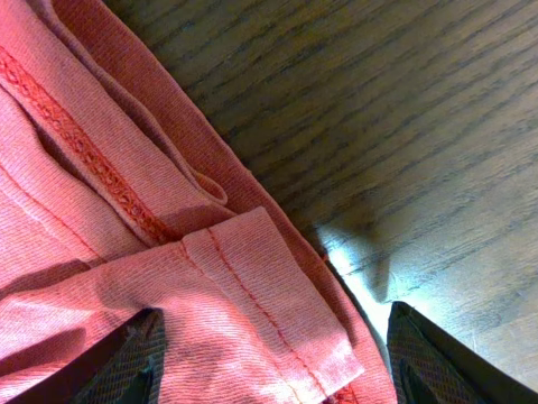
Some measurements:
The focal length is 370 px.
> Looking at the image, is the red cloth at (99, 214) situated on the gripper's left or right? Reply in plain English.
I'm going with left.
> what's the forward distance to the red cloth from the fingertips along the approach axis
Answer in millimetres. No need to be exact. Reply in plain English.
About 6 millimetres, forward only.
